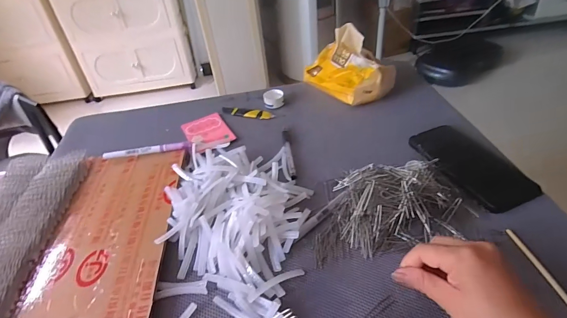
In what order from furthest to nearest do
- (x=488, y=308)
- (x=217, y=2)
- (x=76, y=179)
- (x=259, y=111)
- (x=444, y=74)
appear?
(x=444, y=74)
(x=217, y=2)
(x=259, y=111)
(x=76, y=179)
(x=488, y=308)

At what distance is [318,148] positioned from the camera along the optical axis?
529mm

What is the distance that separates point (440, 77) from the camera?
87.53 inches

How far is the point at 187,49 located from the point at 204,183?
6.627 ft

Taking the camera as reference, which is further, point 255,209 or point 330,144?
point 330,144

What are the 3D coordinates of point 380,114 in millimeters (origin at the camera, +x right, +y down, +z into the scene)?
(162, -74, 577)

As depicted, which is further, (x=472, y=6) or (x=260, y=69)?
(x=472, y=6)

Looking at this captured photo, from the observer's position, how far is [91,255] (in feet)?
1.326

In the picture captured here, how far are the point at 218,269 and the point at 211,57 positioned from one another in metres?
1.704

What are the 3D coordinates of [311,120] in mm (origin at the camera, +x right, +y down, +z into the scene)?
(47, -66, 592)

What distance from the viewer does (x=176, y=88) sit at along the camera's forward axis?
7.811 feet

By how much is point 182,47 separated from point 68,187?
191.1 centimetres

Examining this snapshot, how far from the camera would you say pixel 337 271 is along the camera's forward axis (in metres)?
0.372

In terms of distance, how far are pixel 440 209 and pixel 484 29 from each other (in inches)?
98.71

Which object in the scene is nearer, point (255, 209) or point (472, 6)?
point (255, 209)

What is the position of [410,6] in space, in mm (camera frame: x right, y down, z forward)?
(856, -1031, 2315)

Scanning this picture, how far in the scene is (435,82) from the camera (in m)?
2.250

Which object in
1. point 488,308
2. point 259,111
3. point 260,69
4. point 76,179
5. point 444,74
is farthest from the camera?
point 444,74

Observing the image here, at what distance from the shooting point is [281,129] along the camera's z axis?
579 mm

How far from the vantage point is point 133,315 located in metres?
0.340

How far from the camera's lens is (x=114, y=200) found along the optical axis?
47.4 centimetres

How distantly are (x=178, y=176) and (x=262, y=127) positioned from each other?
16.8 centimetres

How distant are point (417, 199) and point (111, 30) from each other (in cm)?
224.5
